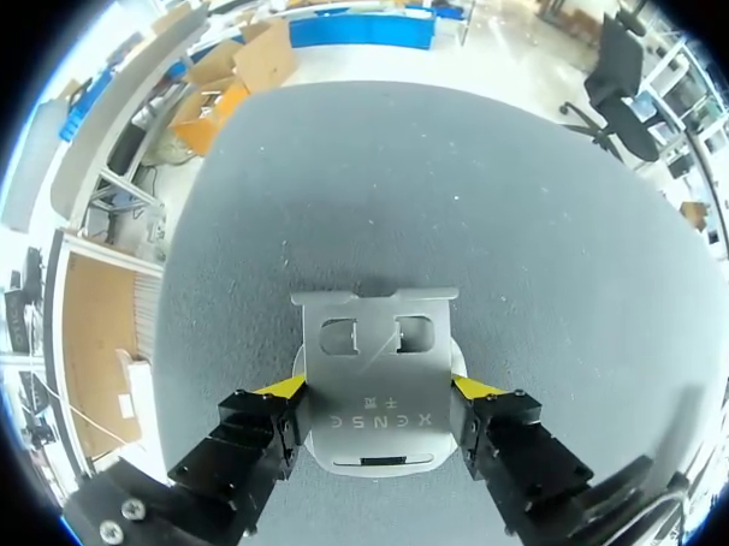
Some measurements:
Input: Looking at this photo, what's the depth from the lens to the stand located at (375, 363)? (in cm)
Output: 9.4 cm
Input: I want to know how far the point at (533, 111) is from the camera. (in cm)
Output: 105.6 cm
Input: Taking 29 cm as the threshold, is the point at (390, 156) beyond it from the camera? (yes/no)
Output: no
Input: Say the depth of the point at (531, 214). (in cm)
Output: 13.3 cm
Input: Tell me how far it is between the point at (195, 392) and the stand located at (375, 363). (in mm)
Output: 125 mm
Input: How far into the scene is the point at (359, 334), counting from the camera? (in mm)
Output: 97 mm
